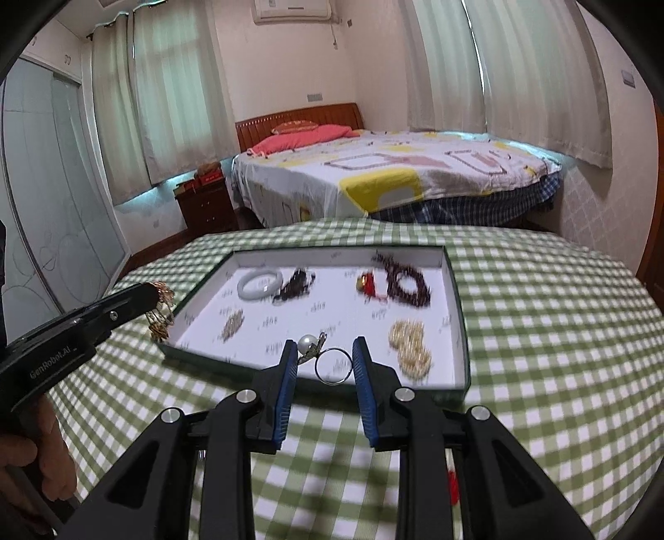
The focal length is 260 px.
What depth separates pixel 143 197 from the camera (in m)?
1.917

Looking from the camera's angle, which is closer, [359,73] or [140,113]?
[140,113]

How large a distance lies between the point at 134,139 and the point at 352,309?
8.200ft

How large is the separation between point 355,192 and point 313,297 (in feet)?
1.028

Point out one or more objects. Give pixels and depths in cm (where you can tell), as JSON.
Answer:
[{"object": "coiled cream pearl strand", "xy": [408, 344]}, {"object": "red charm", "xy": [369, 284], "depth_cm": 30.5}, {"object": "white pearl", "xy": [328, 357]}, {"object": "pale jade-like bangle", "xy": [259, 282]}]

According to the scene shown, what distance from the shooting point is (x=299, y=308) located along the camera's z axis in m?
0.306

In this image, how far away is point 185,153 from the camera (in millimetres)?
1870

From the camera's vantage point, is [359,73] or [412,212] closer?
[412,212]

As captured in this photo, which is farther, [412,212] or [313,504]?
[412,212]

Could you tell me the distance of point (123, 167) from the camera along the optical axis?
1612mm

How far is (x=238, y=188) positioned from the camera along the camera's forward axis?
2190 mm

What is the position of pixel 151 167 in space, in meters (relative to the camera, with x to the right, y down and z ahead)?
(-1.550, -1.060, 1.728)

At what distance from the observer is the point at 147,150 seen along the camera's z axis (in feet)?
5.386

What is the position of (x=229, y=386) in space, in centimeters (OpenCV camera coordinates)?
(-9.3, 10.1, 22.6)

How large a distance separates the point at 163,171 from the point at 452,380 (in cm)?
252.3

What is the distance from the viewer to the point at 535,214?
1.141 m

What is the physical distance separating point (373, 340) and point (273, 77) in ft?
9.100

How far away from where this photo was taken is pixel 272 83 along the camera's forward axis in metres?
1.935
